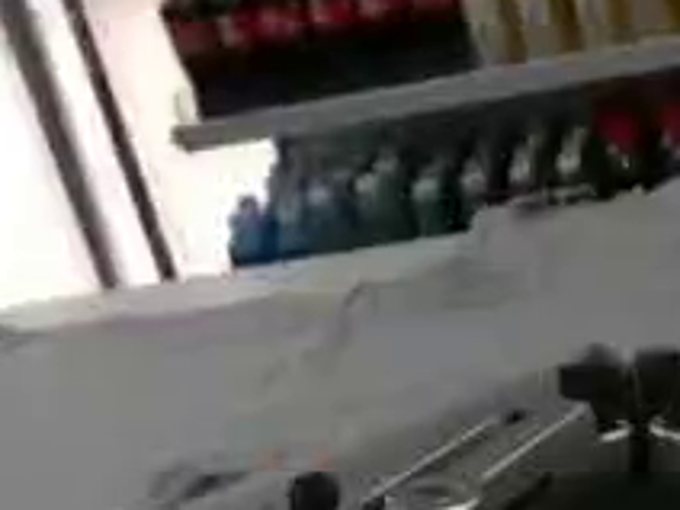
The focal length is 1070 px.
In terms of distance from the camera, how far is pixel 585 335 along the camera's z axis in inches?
19.90

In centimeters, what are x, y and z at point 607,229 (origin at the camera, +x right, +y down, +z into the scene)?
(15.7, -1.4, 61.6)

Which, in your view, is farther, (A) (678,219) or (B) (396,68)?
(B) (396,68)

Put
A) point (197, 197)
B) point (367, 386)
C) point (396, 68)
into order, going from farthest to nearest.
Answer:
point (197, 197) > point (396, 68) > point (367, 386)

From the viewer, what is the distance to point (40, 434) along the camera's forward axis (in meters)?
0.599

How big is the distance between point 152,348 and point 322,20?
2.869 feet

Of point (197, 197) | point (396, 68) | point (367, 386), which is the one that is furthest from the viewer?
point (197, 197)

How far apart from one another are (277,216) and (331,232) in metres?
0.103

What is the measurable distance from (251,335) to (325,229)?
36.27 inches

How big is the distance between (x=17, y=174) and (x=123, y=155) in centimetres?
110.1

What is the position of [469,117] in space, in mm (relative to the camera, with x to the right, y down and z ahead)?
(200, -212, 1638)

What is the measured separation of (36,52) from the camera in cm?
236.2

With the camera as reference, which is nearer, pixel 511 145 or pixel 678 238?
pixel 678 238

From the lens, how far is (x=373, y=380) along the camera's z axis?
0.537 meters

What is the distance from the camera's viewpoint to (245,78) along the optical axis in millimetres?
1562

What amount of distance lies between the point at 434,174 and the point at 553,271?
37.99 inches

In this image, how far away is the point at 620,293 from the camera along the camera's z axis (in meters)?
0.537

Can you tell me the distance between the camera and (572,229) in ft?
2.069

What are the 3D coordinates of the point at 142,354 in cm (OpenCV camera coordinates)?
(-10.7, 5.5, 65.8)

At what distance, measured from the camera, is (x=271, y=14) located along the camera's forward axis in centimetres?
148.1

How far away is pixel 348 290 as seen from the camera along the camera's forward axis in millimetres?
648

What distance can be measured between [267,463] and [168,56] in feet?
6.200

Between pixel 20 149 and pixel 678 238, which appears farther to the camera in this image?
pixel 20 149
